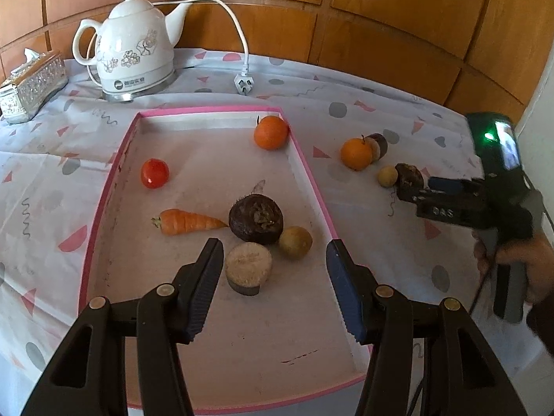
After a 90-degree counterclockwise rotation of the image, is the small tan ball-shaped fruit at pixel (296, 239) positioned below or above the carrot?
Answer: above
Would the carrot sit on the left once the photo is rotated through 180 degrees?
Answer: no
